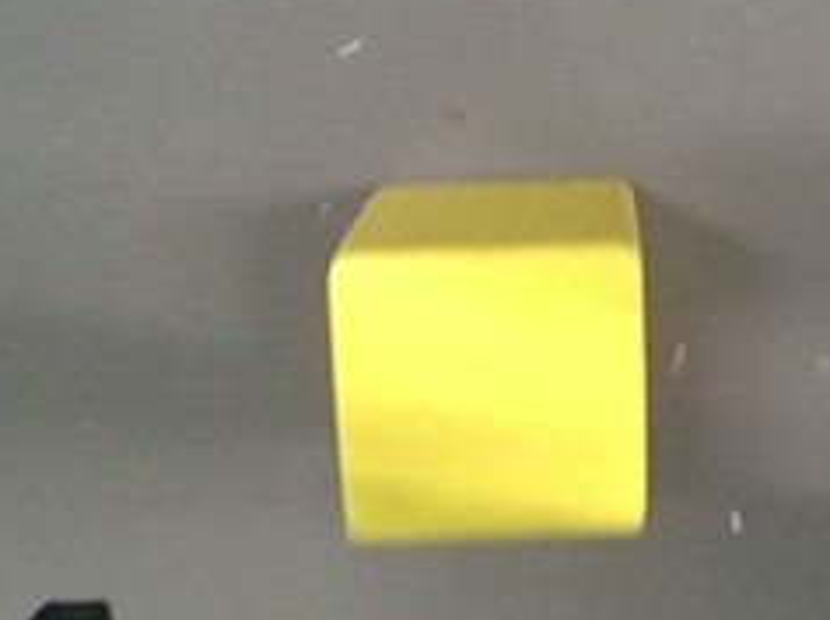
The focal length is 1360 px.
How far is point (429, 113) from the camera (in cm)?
25.5
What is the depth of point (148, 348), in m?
0.266
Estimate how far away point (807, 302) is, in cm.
26.2
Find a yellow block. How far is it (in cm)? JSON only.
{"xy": [485, 302], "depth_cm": 21.4}
